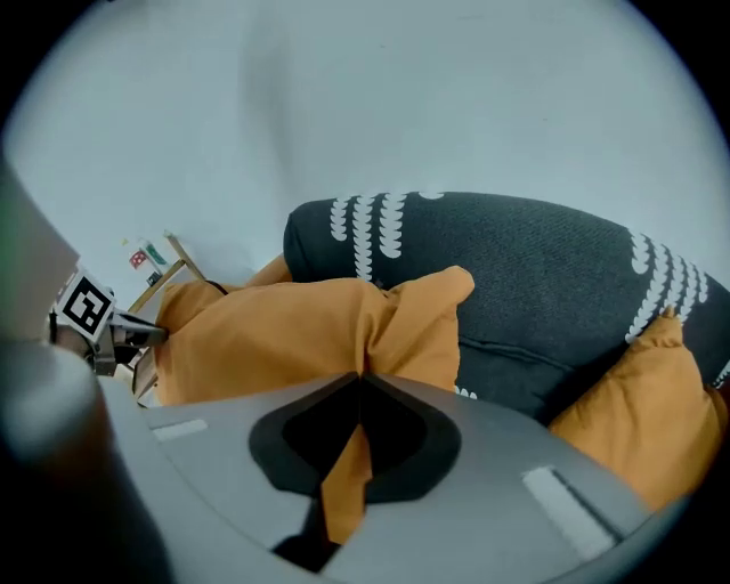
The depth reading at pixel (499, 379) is 27 centimeters.
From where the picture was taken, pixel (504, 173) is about 20 centimeters away.
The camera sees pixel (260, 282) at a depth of 44 centimeters.
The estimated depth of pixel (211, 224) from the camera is 72 centimeters.
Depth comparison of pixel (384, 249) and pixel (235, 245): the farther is pixel (235, 245).
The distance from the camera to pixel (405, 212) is 29 centimeters.
